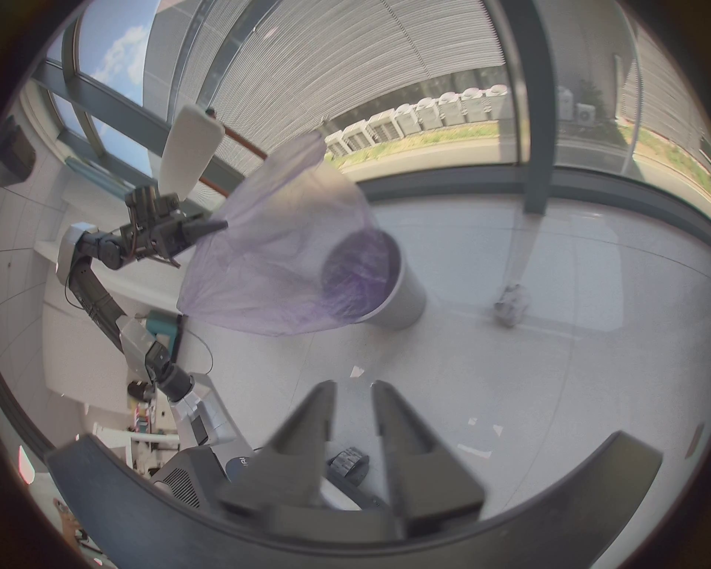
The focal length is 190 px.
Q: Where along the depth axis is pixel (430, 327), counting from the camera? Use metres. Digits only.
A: 0.506
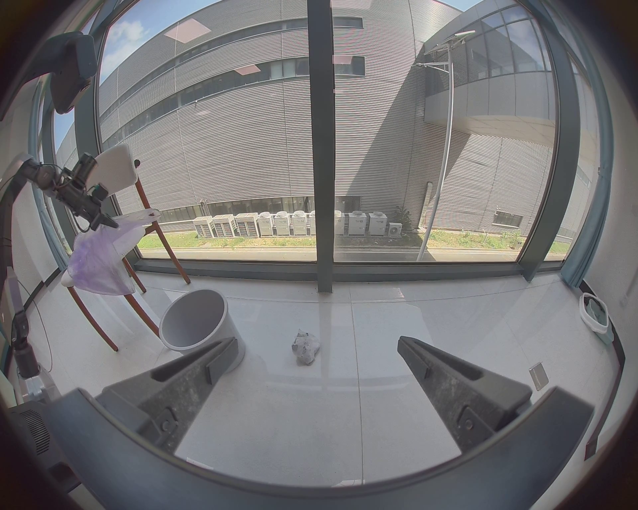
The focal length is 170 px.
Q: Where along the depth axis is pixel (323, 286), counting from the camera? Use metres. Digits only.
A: 0.771
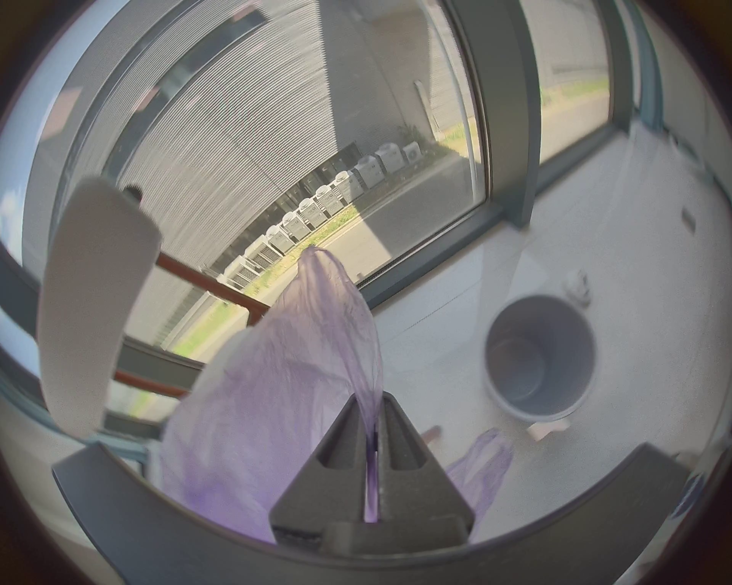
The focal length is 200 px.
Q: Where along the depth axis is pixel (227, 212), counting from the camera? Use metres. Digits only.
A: 0.397
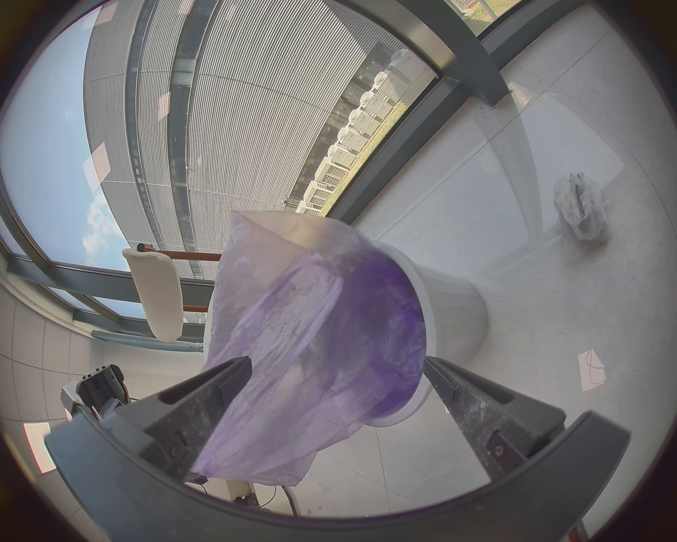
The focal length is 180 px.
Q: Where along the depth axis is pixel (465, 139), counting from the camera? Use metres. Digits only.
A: 0.300
